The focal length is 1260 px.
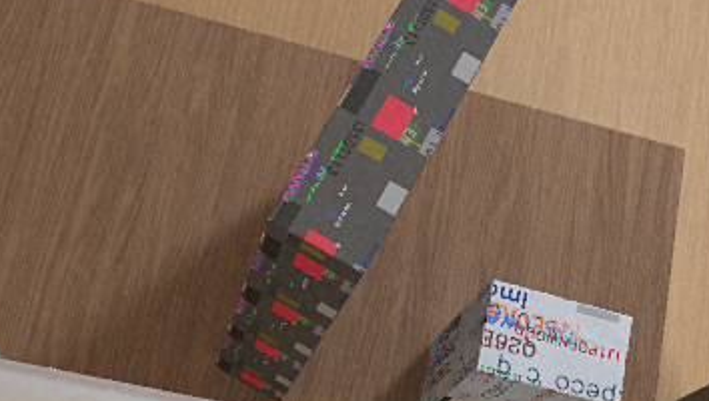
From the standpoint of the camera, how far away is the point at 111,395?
45.4cm

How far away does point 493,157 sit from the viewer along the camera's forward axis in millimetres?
1002

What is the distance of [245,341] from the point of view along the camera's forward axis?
0.81 metres

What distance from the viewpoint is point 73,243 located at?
35.92 inches

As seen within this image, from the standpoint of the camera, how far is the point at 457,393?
0.83 meters

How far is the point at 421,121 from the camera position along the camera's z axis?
25.67 inches

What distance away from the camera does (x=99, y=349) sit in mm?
888

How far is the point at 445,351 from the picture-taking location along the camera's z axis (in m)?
0.88
